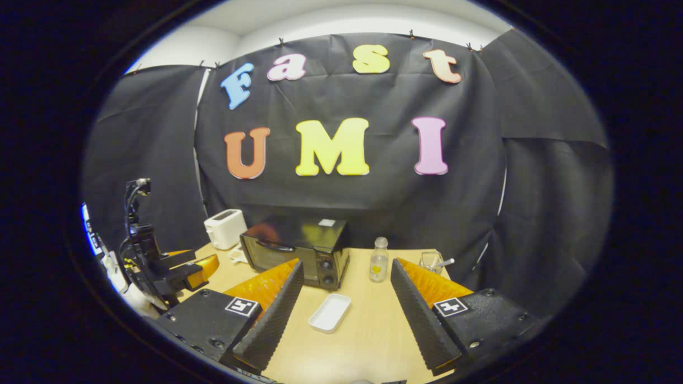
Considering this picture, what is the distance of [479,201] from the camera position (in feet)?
2.37

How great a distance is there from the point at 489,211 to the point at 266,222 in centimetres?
109.4

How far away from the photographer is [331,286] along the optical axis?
476mm

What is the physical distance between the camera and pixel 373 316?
1.218 ft

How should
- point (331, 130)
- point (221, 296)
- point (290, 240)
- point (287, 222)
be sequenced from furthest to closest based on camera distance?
point (331, 130) > point (287, 222) > point (290, 240) > point (221, 296)

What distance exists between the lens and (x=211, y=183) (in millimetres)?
975

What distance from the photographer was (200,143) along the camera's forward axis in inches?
32.30

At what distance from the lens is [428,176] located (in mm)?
753

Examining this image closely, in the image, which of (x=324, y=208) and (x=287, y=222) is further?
(x=324, y=208)

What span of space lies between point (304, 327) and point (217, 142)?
1.10 m

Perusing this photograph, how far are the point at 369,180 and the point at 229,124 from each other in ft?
2.87

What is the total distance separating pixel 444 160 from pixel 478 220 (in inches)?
16.67

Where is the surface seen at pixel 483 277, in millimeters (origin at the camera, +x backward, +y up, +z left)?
(-690, -576, -841)

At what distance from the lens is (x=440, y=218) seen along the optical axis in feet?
2.56

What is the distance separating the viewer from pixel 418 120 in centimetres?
70.5

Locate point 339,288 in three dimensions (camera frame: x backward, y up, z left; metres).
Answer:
(-0.503, -0.354, 0.008)

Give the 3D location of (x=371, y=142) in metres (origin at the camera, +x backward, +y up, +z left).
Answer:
(-0.777, 0.256, -0.137)

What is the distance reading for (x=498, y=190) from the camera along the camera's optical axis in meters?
0.69

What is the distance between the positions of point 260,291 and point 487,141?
3.415ft

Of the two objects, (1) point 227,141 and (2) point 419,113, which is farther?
(1) point 227,141

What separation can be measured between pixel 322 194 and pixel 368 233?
31.8 centimetres

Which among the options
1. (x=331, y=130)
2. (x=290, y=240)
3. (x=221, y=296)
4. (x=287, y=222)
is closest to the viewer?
(x=221, y=296)

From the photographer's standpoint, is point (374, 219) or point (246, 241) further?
point (374, 219)
